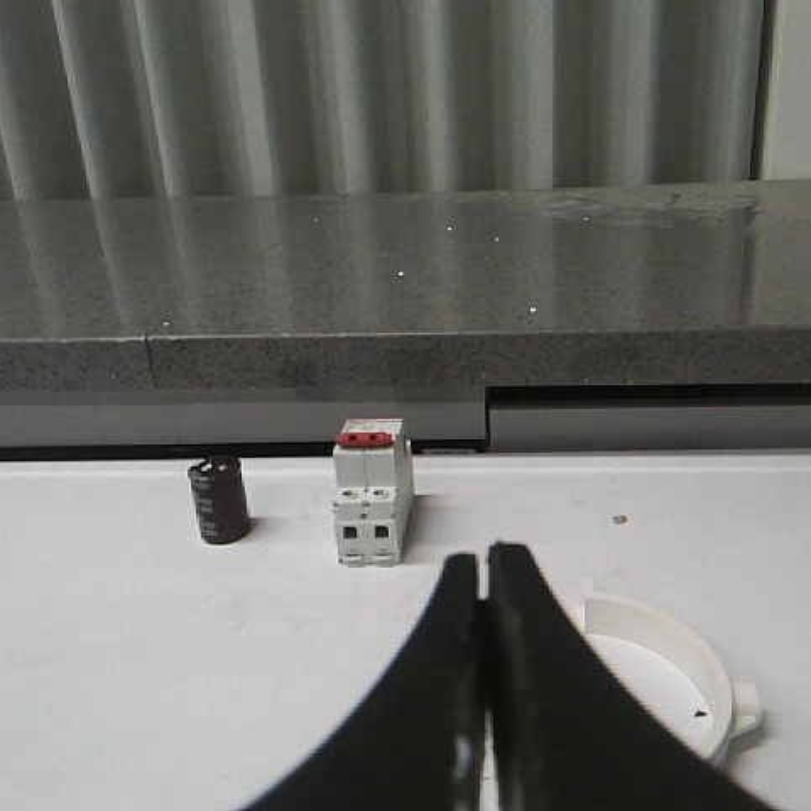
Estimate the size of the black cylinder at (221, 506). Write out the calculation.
Actual size ~ 5.2 cm
Endpoints: (212, 459), (229, 543)
Apparent size = sqrt((229 - 212)**2 + (543 - 459)**2) = 86 px
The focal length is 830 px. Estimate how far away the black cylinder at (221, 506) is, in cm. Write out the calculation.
Distance = focal length * actual size / apparent size = 830 * 5.2 / 86 = 50.2 cm
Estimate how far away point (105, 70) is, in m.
1.095
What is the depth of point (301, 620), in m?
0.435
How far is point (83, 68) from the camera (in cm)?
108.3
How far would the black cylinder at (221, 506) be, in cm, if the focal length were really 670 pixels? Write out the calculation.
Distance = focal length * actual size / apparent size = 670 * 5.2 / 86 = 40.5 cm
